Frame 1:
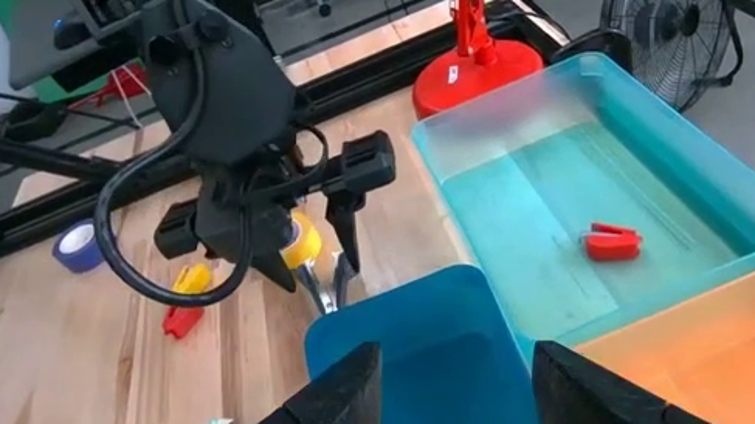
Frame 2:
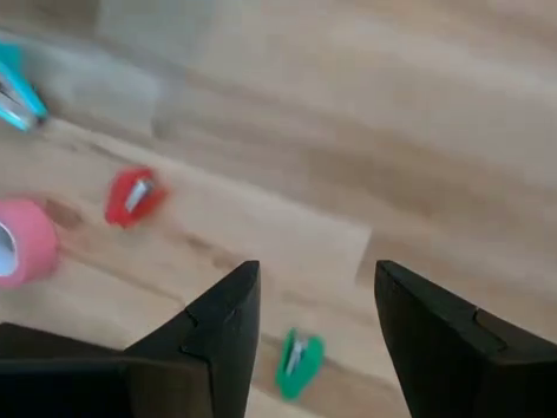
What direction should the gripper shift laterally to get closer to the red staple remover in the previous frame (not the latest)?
Right.

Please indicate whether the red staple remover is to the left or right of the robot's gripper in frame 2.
Left.

